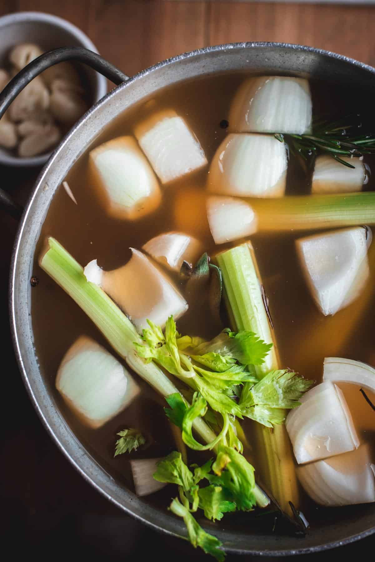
Judging from the image, how far is the celery rib at 116,329 from the spot at pixel 286,298 (inches)? A rough figure will do. Digits only.

4

Work out how far the spot at pixel 40,97 is from the celery leaf at 274,397. Measure in inches. A rough figure will do. Digits only.

10

How far from the camera would you say the celery rib at 116,329 is (inches)? A rough figure will do. Digits only.

18

What is the depth value of the celery leaf at 274,397 (inches)? A rough figure will do. Digits only.

17

Calculate the distance from the spot at pixel 108,234 to the spot at pixel 161,332. Measure in inches. A rough figure will do. Digits only.

3

What's the depth to the spot at pixel 108,234 (inches)? A rough figure will do. Digits only.

18

What depth does the camera see the spot at pixel 40,97 at (inches)? A rough figure will do. Digits only.

20

